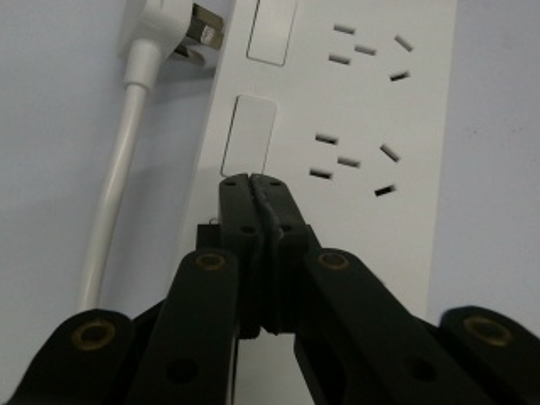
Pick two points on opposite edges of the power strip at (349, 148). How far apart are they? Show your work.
Actual span ≈ 8.4 cm
Opposite edges: (204, 133), (439, 158)
Span in the image = √((439 − 204)² + (158 − 133)²) = 236 px
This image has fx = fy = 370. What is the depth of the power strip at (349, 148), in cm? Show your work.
Depth = focal length × actual span ÷ span in the image = 370 × 8.4 ÷ 236 = 13.2 cm
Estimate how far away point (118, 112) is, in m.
0.147
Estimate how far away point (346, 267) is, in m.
0.073
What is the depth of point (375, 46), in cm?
13.6
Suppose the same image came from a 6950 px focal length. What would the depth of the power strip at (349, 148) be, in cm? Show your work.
Depth = focal length × actual span ÷ span in the image = 6950 × 8.4 ÷ 236 = 247.4 cm
